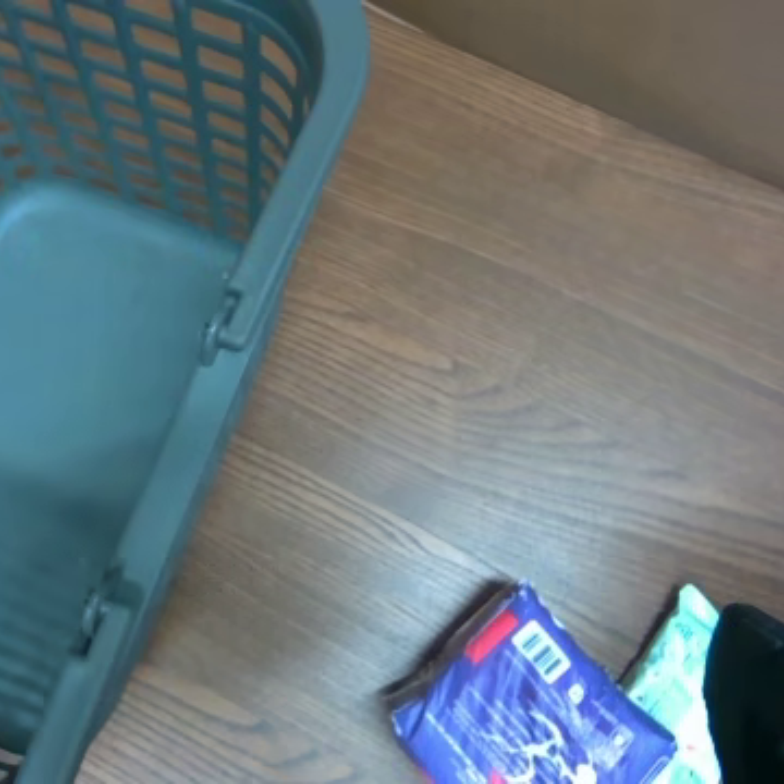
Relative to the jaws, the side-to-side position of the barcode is 0.125m to the right.
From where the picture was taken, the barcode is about 0.425m away.
